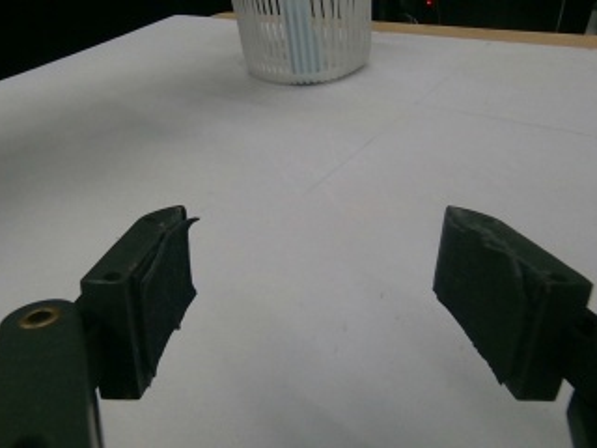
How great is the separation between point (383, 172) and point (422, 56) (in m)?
0.194

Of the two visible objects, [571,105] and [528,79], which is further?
[528,79]

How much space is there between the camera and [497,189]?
0.719 ft

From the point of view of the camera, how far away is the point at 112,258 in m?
0.075

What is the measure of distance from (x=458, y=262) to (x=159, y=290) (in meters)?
0.067

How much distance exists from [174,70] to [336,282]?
36.0 centimetres

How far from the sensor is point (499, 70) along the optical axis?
13.17 inches

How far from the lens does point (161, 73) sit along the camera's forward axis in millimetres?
437

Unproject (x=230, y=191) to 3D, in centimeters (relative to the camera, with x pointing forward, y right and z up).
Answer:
(24.9, -4.2, 2.0)

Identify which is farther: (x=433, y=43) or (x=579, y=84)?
(x=433, y=43)

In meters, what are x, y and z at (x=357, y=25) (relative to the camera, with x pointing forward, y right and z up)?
(0.342, 0.049, 0.167)

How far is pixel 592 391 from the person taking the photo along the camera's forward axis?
0.067 metres

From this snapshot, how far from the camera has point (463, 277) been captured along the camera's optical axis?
0.094 metres

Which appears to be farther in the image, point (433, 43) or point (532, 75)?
point (433, 43)

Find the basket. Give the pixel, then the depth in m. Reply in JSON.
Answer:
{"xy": [303, 28], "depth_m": 0.323}

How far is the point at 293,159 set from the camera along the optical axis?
0.878 feet

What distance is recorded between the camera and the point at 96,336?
0.225 ft

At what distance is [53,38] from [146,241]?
679 mm
